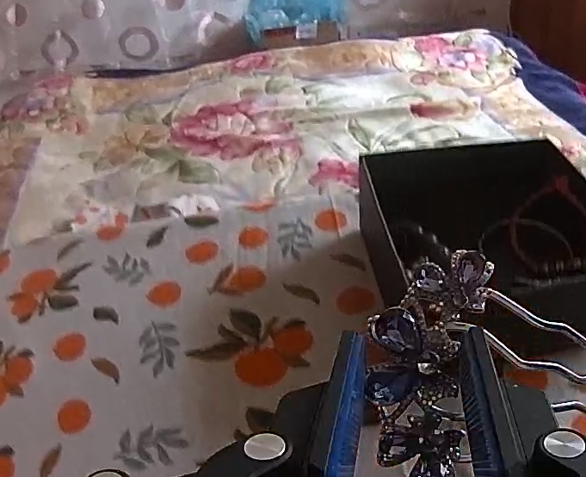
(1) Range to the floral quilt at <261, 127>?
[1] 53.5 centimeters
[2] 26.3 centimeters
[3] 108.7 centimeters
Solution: 3
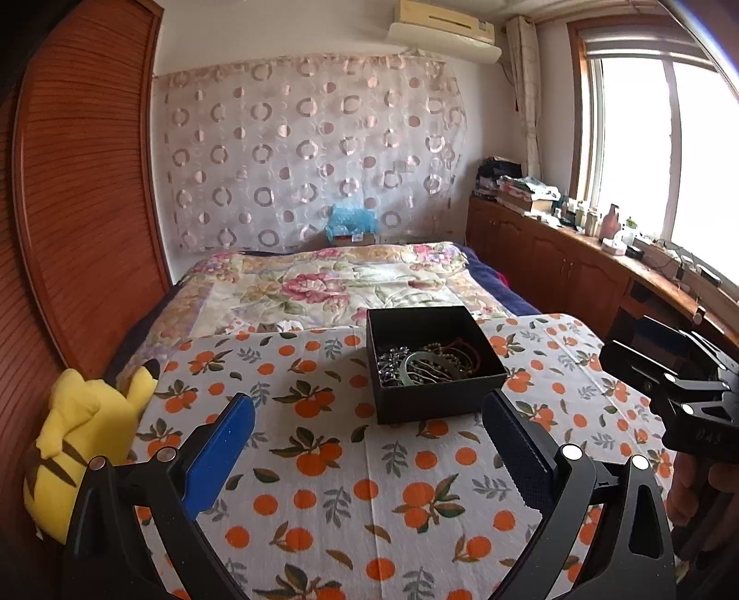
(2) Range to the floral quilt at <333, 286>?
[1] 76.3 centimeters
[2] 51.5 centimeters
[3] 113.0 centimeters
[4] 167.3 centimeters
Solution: 3
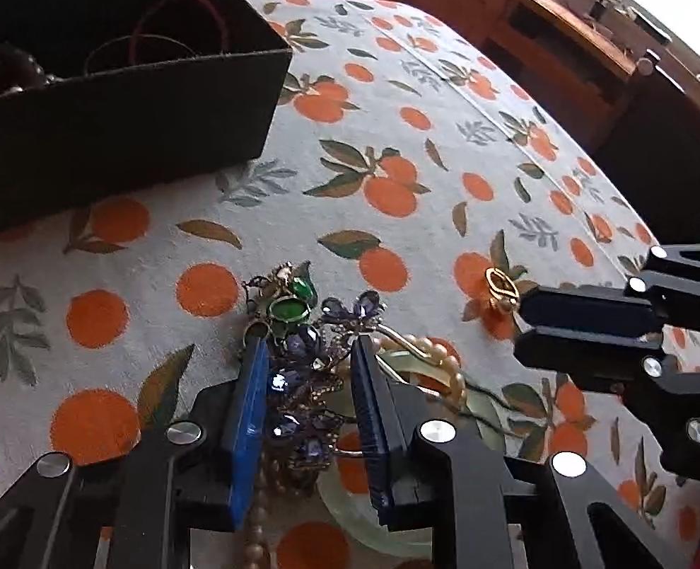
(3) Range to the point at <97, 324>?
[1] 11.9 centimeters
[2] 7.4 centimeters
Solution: 1
